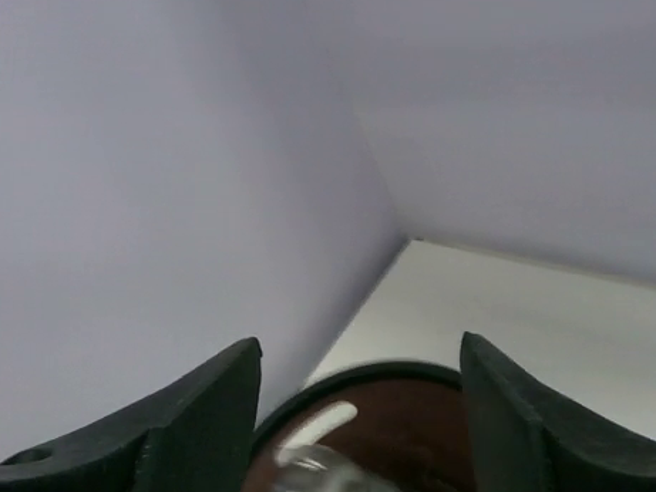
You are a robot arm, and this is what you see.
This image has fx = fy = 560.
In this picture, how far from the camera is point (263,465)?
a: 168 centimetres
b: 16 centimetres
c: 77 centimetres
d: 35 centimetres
d
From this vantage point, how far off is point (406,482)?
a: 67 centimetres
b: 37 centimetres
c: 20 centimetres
b
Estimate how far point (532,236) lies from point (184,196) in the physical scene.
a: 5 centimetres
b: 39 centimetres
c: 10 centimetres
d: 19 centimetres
b
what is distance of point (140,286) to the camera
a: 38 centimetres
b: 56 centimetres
b
